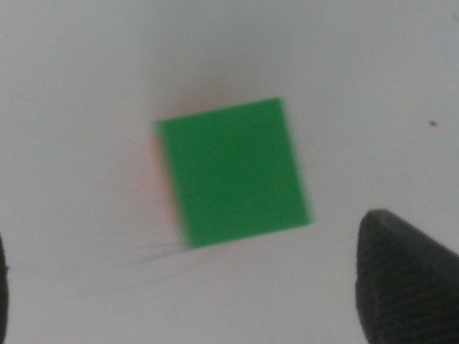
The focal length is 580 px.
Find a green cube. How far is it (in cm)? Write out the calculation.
Location: (232, 171)
Edges: (168, 186), (296, 159)
Apparent size = √((296 − 168)² + (186 − 159)²) = 131 px
Physical size ≈ 4.6 cm
Depth = focal length × physical size / apparent size = 580 × 4.6 / 131 = 20.4 cm
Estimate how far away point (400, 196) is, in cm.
31.6
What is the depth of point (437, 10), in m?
0.327
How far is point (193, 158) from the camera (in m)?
0.200
